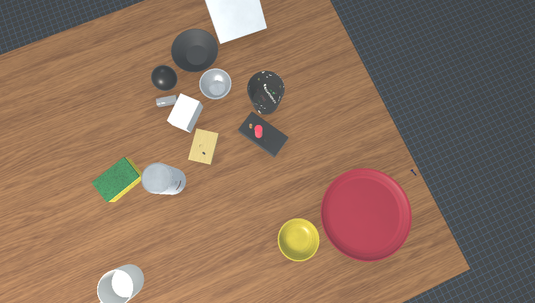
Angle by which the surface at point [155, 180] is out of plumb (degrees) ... 90
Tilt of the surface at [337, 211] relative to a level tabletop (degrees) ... 0
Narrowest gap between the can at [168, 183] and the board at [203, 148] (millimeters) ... 33
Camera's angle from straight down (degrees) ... 9
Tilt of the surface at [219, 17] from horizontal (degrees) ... 37
